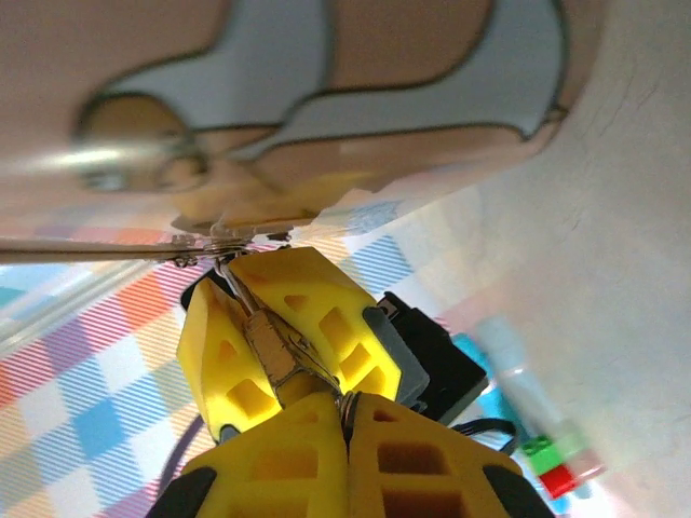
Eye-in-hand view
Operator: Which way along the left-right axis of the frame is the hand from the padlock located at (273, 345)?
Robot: right
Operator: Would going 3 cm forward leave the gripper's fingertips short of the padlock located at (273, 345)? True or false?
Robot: false
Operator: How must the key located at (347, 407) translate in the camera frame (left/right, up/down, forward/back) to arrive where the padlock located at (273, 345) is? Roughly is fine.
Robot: left 2 cm; up 1 cm; forward 2 cm
